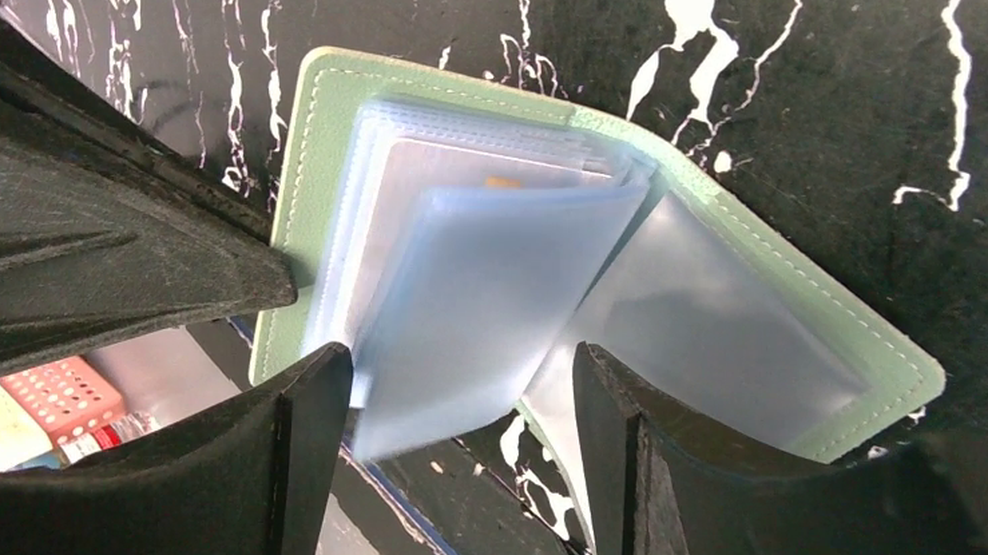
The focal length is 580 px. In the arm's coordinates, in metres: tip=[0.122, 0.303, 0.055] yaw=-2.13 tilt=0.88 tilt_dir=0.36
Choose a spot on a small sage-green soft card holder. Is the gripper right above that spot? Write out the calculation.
Small sage-green soft card holder: at (348, 79)
Going straight down, the gripper lands at: (458, 355)
Offset right in the picture ≈ -0.003 m
Offset up in the picture ≈ 0.068 m
Picture right, in the arm's axes = (cos(yaw), sin(yaw)) = (cos(-2.13), sin(-2.13)) = (-0.531, -0.848)
Picture up, in the arm's axes = (-sin(yaw), cos(yaw)) = (0.848, -0.531)
Move = offset right · picture right + offset up · picture up = -0.003 · (-0.531, -0.848) + 0.068 · (0.848, -0.531) = (0.059, -0.034) m
New position = tip + move = (0.122, 0.303) + (0.059, -0.034) = (0.181, 0.269) m
Length of the move = √(0.059² + (-0.034)²) = 0.068 m
Lined up (within 0.02 m)? 0.068 ≥ 0.02, so no
